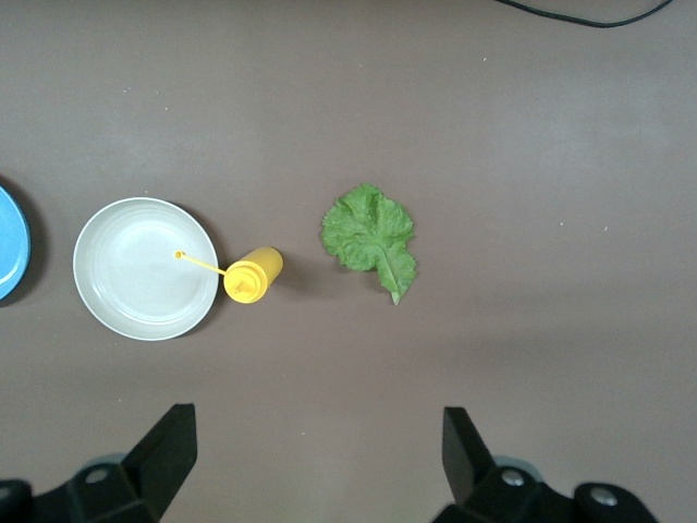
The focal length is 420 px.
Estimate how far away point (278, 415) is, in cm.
62.7
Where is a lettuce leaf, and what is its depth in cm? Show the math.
Pixel: (366, 228)
Edge pixels: (333, 205), (415, 267)
Apparent size = sqrt((415 - 333)^2 + (267 - 205)^2) = 103 px
Actual size: about 14.1 cm
Depth = focal length * actual size / apparent size = 420 * 14.1 / 103 = 57.5 cm
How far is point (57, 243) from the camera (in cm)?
58.8
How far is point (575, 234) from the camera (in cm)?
59.2
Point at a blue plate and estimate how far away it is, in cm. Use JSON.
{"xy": [13, 223], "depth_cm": 56.8}
